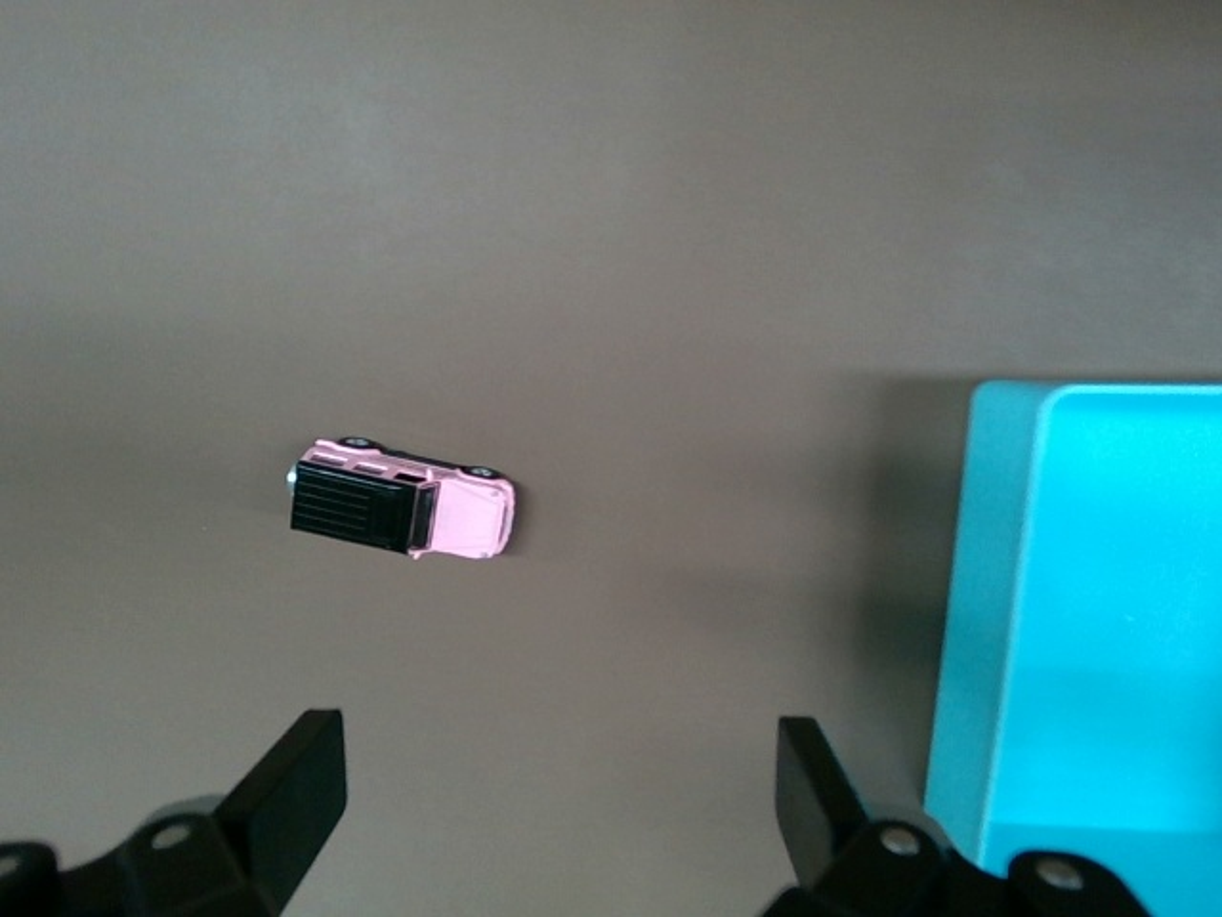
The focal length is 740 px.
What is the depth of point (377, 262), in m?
0.438
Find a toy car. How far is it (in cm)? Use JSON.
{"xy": [363, 491], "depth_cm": 40.4}
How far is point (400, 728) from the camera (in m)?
0.506
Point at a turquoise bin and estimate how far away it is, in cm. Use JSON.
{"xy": [1079, 688], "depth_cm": 46.8}
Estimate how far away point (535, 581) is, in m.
0.477
